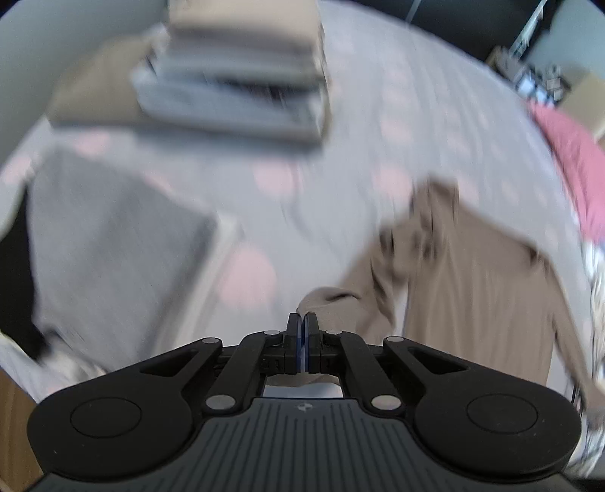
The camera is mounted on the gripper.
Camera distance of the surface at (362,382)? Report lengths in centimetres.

Roughly 7.0 cm from the viewpoint.

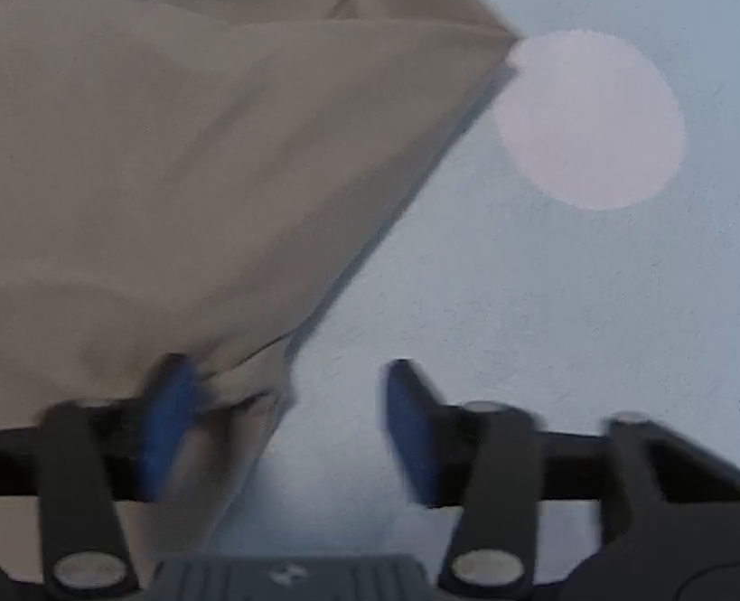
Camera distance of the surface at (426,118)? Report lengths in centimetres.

Roughly 20.0 cm from the viewpoint.

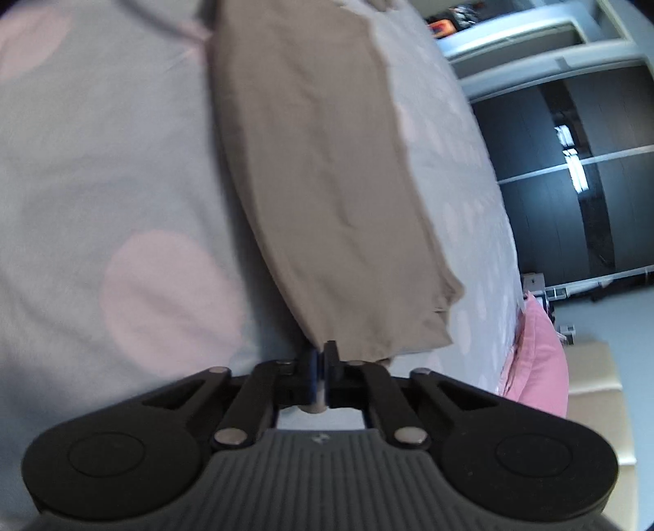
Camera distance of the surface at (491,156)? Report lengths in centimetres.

Roughly 195.4 cm from the viewpoint.

